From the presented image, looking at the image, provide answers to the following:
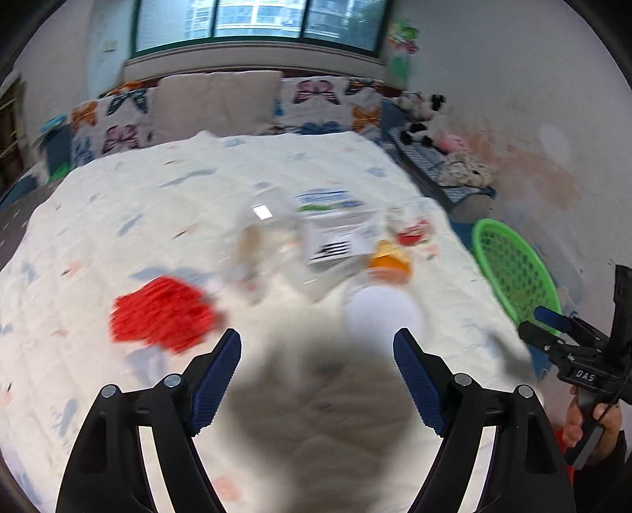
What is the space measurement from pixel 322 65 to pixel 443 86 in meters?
0.949

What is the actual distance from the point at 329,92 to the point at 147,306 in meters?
1.167

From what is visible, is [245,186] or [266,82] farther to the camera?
[266,82]

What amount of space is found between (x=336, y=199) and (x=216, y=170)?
0.797 feet

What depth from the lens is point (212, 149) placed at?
40.8cm

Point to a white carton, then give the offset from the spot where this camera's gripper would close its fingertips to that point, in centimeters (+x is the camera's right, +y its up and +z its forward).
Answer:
(336, 229), offset (1.7, 6.7, 6.4)

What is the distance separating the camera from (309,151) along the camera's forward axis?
1.468 feet

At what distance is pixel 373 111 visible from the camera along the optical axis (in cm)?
104.4

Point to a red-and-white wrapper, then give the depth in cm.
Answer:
[410, 229], 26.3 cm

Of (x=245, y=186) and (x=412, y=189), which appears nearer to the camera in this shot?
(x=245, y=186)

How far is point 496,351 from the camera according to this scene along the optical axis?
210mm

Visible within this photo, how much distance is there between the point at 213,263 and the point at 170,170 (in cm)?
24.6

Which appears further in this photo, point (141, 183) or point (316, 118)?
point (316, 118)

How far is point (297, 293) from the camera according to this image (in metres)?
0.227

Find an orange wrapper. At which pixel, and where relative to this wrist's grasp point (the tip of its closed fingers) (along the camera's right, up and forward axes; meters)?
(389, 259), offset (0.077, 0.044, 0.111)

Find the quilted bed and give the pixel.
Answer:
(166, 205)

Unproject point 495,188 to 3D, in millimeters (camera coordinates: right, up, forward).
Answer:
(875, 387, 897)

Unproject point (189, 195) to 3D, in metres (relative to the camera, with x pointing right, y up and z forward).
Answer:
(-0.180, 0.104, 0.303)

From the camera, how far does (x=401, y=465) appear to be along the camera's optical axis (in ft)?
0.435

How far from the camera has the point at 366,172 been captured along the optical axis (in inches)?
16.63

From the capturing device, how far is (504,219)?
2.089 feet

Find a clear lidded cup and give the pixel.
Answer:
(381, 313)
